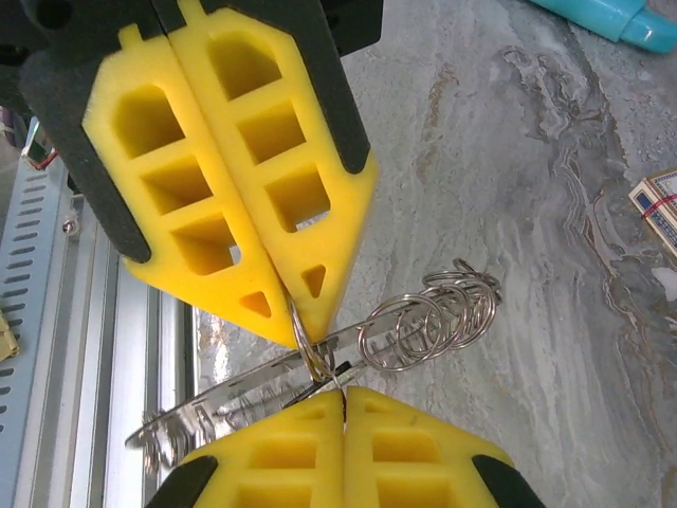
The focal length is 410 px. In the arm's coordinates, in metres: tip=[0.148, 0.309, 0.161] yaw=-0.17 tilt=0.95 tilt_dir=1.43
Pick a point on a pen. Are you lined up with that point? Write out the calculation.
Pen: pixel (608, 16)
Where the gripper would land if lowered vertically: (357, 452)
Offset right in the image ≈ 0.213 m
Offset up in the image ≈ 0.304 m
Image right, in the arm's axes = (cos(yaw), sin(yaw)) = (cos(-0.17), sin(-0.17)) = (0.986, -0.169)
Image up, in the arm's axes = (-sin(yaw), cos(yaw)) = (0.169, 0.986)
Move = offset right * image right + offset up * image up = 0.213 * (0.986, -0.169) + 0.304 * (0.169, 0.986) = (0.261, 0.264) m
New position = tip + move = (0.148, 0.309) + (0.261, 0.264) = (0.409, 0.573) m
Length of the move = sqrt(0.261^2 + 0.264^2) = 0.371 m
Lined up (within 0.02 m)? 0.371 >= 0.02, so no
